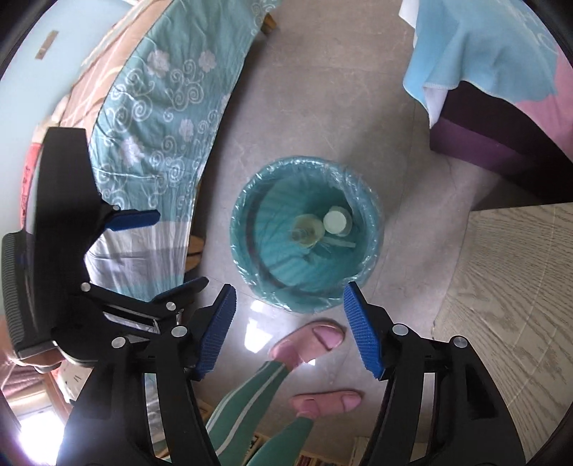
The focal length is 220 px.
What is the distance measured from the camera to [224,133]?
69.0 centimetres

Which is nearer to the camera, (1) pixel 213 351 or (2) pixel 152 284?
(1) pixel 213 351

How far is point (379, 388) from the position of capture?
21.22 inches

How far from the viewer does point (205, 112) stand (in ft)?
1.64

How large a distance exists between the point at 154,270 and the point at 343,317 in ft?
1.77

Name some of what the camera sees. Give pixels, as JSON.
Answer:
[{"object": "blue cloth", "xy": [476, 54]}]

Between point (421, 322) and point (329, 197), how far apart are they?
430 mm

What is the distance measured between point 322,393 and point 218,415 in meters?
0.45

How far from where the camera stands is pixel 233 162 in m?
0.68

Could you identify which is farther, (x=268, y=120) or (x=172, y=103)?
(x=268, y=120)

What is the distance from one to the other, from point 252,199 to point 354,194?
0.18 m

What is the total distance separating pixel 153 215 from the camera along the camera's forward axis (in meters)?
0.18

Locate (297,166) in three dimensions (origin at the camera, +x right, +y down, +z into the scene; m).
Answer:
(0.012, -0.107, 0.342)

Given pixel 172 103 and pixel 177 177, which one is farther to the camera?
pixel 177 177

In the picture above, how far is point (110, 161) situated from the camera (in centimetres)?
32.1

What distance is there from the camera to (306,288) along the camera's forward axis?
38.7 centimetres

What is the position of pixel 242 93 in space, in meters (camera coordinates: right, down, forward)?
(-0.168, -0.498, 0.658)

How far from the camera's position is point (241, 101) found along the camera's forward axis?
659 millimetres
